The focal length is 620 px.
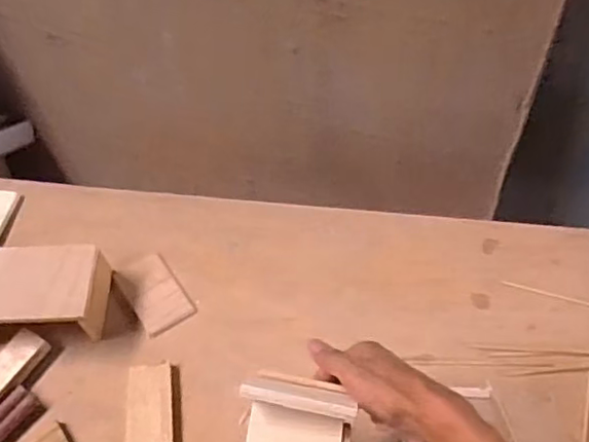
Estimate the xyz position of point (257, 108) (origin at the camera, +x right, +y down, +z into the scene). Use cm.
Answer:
(-6.4, -19.5, 108.0)

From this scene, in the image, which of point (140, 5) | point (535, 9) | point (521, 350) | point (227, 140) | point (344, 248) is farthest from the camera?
point (227, 140)

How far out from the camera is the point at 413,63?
918 mm

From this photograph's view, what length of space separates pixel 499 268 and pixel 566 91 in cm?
39.7

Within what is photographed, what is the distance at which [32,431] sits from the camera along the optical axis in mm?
627

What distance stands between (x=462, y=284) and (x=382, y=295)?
0.297 feet

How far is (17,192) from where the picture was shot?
2.629 ft

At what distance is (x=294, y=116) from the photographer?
1055mm

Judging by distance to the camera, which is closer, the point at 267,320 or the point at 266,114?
the point at 267,320

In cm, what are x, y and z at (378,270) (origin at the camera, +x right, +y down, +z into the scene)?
(9.5, 5.6, 70.1)

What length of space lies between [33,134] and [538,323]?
1203 millimetres

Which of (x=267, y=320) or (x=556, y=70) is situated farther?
(x=556, y=70)

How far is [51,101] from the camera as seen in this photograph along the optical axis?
1369 millimetres

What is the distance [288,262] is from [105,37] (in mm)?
665

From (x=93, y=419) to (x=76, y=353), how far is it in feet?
0.261

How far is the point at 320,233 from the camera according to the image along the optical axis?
0.726 meters

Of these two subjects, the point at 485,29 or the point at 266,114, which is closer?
the point at 485,29

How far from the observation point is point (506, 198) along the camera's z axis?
107.9cm

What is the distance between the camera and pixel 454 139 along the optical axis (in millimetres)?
974

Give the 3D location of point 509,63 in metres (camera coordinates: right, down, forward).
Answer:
(0.296, -0.218, 0.860)

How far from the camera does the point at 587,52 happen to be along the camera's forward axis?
2.955 feet

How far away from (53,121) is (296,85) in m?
0.683

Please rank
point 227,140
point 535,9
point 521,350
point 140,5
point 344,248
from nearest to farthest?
point 521,350 < point 344,248 < point 535,9 < point 140,5 < point 227,140
